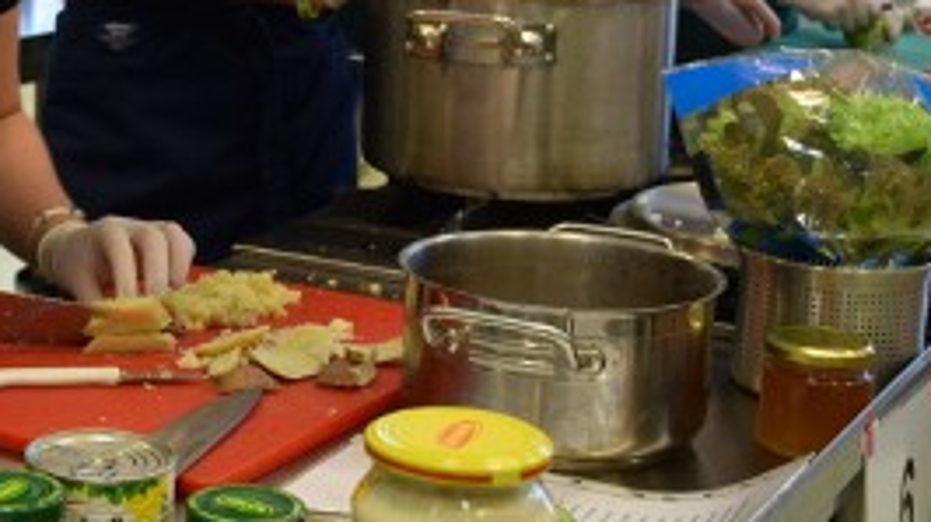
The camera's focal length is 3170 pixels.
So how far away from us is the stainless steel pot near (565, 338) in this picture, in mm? 1745 mm
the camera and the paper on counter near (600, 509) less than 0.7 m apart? no
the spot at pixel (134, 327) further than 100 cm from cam yes
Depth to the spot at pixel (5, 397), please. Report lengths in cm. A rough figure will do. 186 cm
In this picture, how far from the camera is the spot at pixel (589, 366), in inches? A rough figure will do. 69 in
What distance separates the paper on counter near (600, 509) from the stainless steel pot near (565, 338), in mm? 95 mm
